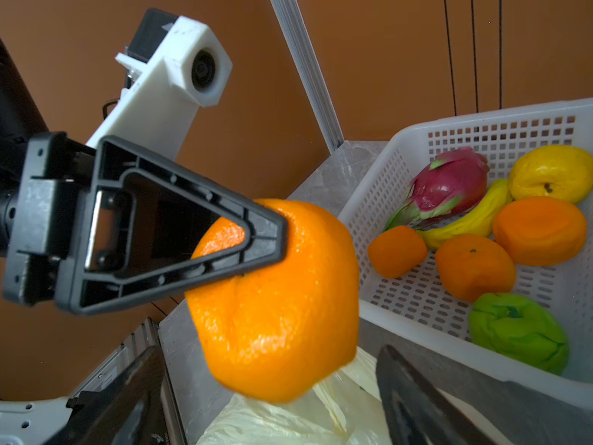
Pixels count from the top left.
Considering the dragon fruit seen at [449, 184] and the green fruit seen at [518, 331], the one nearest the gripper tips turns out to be the green fruit.
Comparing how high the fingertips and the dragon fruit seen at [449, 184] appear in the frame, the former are lower.
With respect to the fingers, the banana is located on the right.
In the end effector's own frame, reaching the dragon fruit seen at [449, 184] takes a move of 25.6 cm to the right, 3.3 cm down and 26.5 cm forward.
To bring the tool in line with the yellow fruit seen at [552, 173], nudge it right.
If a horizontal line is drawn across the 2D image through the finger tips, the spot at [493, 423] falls below it.
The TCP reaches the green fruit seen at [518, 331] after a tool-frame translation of 21.4 cm to the right, 9.0 cm down and 8.4 cm forward.
